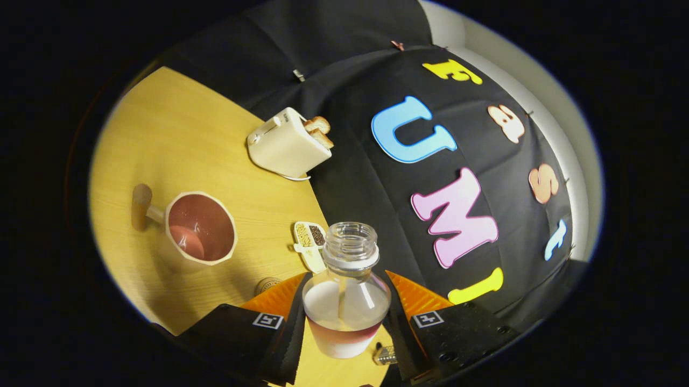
Estimate depth: the round brown disc at column 267, row 282. Tell me briefly.

Looks like 24.0 cm.

Guess how far the cream toaster at column 288, row 144 is from the lens. Tell me briefly.

Roughly 39.1 cm from the viewpoint.

Can you tell how far point column 355, row 184 is from the camera? Answer in a sentence.

Point column 355, row 184 sits about 65.7 cm away.

I'd like the distance from the camera to point column 427, row 188. Answer in a sentence.

Point column 427, row 188 sits about 58.8 cm away.

Am I right that point column 226, row 266 is closer to the camera than point column 347, row 247, or not? Return a boolean.

False

Who's closer to the camera, point column 244, row 178 or point column 356, row 173? Answer in a sentence.

Point column 244, row 178 is closest.

Along the viewing direction, how far away is point column 273, row 126? Tell me briefly.

37.7 cm from the camera.

